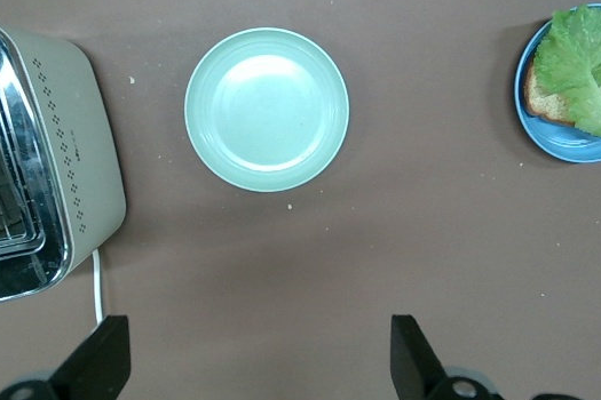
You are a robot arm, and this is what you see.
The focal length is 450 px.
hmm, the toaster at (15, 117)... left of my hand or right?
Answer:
Left
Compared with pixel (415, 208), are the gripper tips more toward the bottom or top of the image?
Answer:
Bottom
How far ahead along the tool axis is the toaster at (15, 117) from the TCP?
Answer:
About 21.3 centimeters
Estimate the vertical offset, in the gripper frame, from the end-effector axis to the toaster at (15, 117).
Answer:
7.7 centimeters up
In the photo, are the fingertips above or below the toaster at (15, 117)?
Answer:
Below
